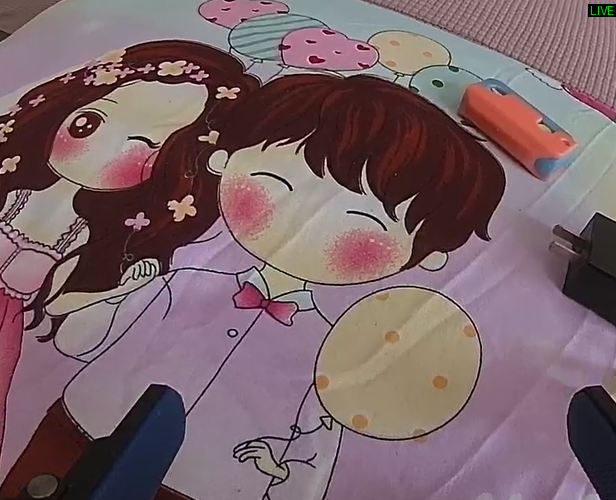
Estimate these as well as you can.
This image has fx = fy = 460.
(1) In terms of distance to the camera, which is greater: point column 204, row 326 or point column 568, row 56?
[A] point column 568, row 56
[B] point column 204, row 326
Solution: A
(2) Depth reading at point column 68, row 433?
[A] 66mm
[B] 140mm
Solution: B
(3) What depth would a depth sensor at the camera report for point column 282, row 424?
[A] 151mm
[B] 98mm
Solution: A
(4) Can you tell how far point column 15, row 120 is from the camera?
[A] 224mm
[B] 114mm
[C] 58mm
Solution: A
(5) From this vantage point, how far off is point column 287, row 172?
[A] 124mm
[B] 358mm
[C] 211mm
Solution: C
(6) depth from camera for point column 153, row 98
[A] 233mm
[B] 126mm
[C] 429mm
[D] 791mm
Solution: A
